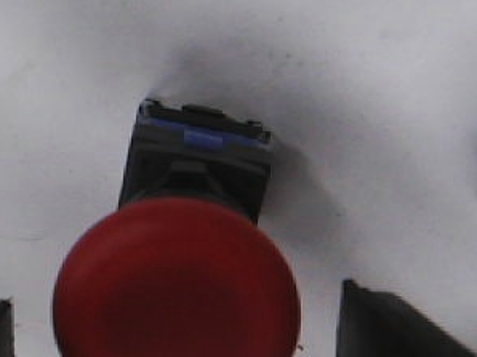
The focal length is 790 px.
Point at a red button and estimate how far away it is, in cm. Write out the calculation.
Position in the image: (176, 300)
Endpoints: (53, 312), (298, 312)
Size in pixels = 298 − 53 = 245 px
Actual size ≈ 3.8 cm
Distance = focal length × actual size / size in pixels = 790 × 3.8 / 245 = 12.3 cm
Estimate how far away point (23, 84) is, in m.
0.189
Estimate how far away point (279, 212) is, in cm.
19.6
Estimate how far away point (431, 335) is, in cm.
9.7
